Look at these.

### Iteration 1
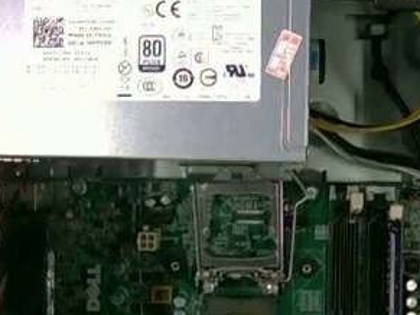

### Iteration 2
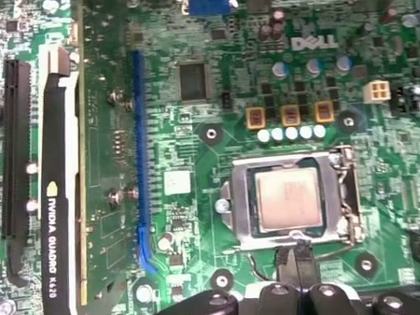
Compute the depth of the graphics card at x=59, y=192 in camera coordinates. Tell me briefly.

12.1 cm from the camera.

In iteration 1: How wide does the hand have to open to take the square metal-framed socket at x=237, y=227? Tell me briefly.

Probably around 5.0 cm.

